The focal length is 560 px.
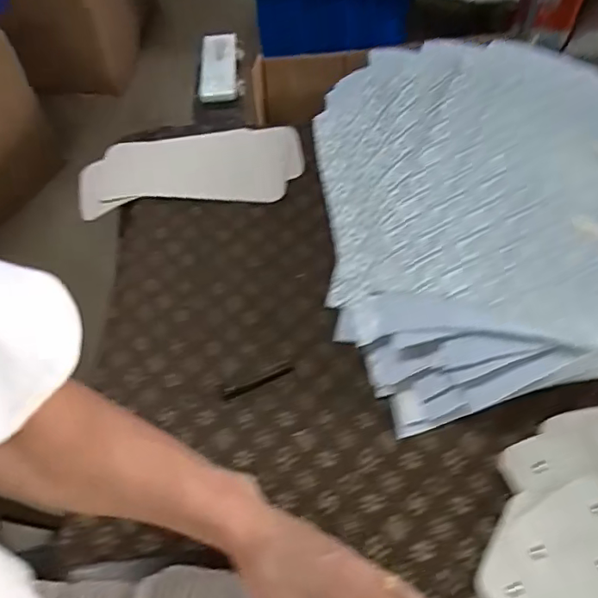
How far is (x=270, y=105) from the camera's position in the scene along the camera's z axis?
1.494 m

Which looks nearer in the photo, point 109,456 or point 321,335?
point 109,456

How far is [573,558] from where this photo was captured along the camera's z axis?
1.743ft

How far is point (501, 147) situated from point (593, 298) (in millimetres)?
228

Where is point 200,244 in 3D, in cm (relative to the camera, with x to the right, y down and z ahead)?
(-14.4, -8.0, 81.7)

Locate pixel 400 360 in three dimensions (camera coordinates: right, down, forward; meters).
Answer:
(0.113, 0.069, 0.626)

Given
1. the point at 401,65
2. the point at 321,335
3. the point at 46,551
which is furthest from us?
the point at 401,65

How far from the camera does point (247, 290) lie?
768 millimetres

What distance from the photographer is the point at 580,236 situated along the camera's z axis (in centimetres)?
61.8

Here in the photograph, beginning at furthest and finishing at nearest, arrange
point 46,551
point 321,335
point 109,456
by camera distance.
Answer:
point 321,335, point 46,551, point 109,456

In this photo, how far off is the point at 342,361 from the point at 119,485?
0.360 metres

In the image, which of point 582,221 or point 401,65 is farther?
point 401,65

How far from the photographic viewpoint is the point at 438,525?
0.584 metres

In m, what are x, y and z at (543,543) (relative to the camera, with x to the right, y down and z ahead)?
(0.238, 0.238, 0.546)

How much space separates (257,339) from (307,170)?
31.0 cm

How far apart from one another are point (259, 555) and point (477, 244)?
39.8cm

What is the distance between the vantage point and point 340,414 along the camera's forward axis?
2.163 feet

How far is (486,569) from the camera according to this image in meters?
0.552

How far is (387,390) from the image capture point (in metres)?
0.662

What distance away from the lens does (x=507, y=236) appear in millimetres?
626

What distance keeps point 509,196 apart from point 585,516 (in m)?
0.352

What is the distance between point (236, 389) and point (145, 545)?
194 mm

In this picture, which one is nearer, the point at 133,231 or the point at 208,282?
the point at 208,282
